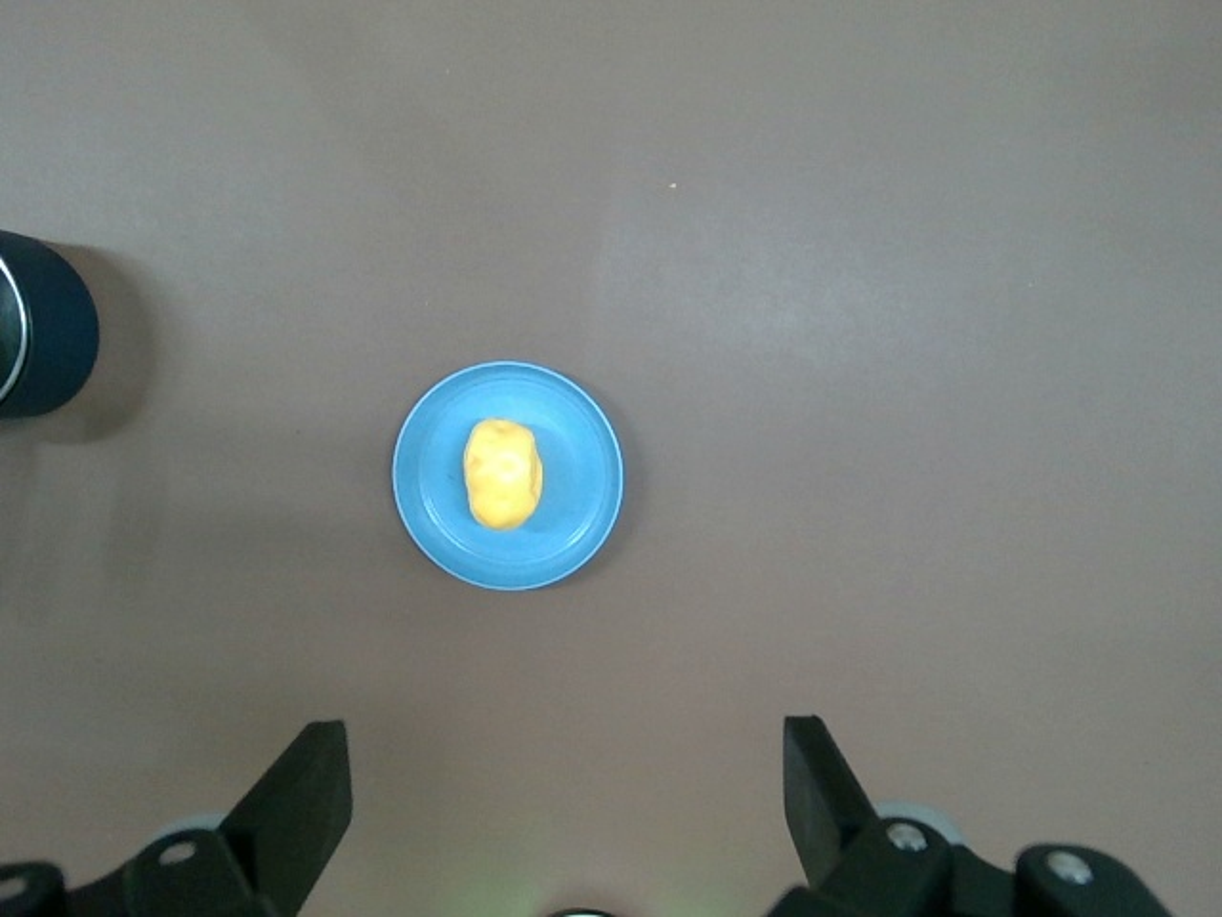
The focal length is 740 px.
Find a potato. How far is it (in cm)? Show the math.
Position in the image: (503, 472)
Edge pixels: (503, 419), (503, 530)
Size in pixels = 530 − 419 = 111 px
Real size ≈ 9.2 cm
Depth = focal length × real size / size in pixels = 740 × 9.2 / 111 = 61.3 cm
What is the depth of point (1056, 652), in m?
0.670
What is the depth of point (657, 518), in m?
0.661
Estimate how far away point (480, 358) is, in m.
0.645
